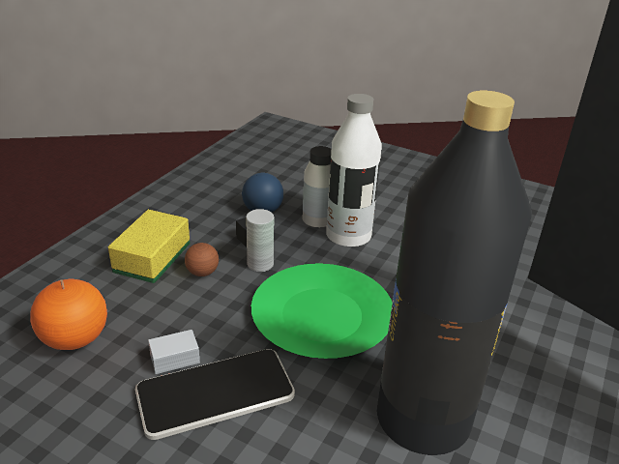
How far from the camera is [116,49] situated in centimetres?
290.4

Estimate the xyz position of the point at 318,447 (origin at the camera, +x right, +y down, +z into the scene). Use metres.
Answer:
(0.008, 0.189, 0.548)

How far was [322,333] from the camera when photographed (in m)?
0.661

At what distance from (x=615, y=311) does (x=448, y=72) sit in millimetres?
2868

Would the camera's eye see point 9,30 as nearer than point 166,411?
No

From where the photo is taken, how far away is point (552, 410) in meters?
0.592

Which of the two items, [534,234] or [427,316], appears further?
[534,234]

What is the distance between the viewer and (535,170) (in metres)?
2.980

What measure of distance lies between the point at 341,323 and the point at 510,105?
34.3 cm

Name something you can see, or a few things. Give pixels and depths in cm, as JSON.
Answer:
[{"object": "ball", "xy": [262, 192], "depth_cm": 82.1}, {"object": "bottle", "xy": [454, 281], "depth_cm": 43.9}]

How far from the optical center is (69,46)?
2861mm

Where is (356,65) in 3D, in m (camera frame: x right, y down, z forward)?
(0.237, -0.842, 3.150)

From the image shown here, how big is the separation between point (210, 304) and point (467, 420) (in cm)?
30.7

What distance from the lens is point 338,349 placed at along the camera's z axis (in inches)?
24.85

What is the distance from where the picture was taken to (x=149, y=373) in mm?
611

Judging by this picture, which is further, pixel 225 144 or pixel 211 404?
pixel 225 144

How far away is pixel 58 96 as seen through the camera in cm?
297.8

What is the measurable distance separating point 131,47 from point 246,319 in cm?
254.3
